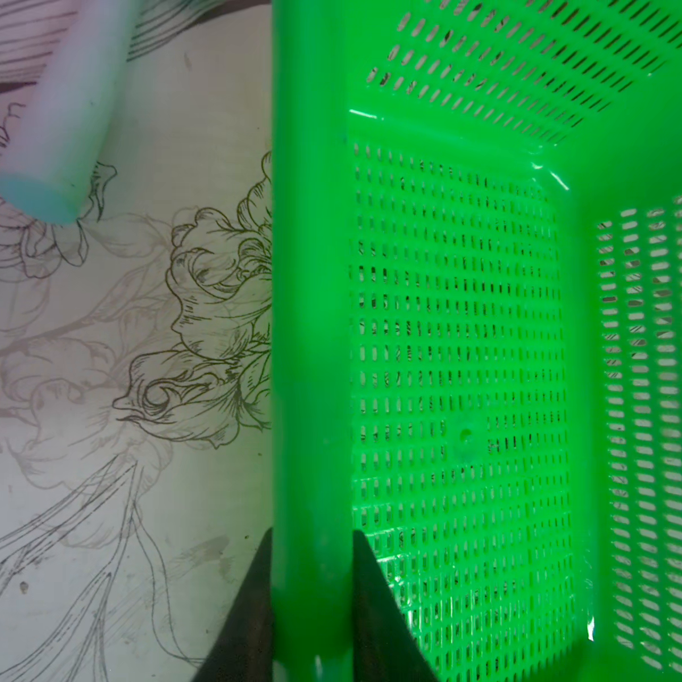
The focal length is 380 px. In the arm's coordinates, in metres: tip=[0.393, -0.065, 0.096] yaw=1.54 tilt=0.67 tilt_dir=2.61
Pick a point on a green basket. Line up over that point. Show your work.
Green basket: pixel (676, 118)
Where the gripper would land: (253, 474)
Gap right in the image ≈ 0.187 m
Gap up in the image ≈ 0.156 m
Image right, in the arm's axes = (cos(yaw), sin(yaw)) = (cos(1.54), sin(1.54)) = (0.031, 1.000)
Image up, in the arm's axes = (-sin(yaw), cos(yaw)) = (-1.000, 0.031)
Move = gap right × image right + gap up × image up = 0.187 × (0.031, 1.000) + 0.156 × (-1.000, 0.031) = (-0.150, 0.192) m
New position = tip + move = (0.393, -0.065) + (-0.150, 0.192) = (0.243, 0.127) m
Distance to move = √((-0.150)² + 0.192²) = 0.244 m
Lined up before moving (within 0.02 m)? 0.244 ≥ 0.02, so no
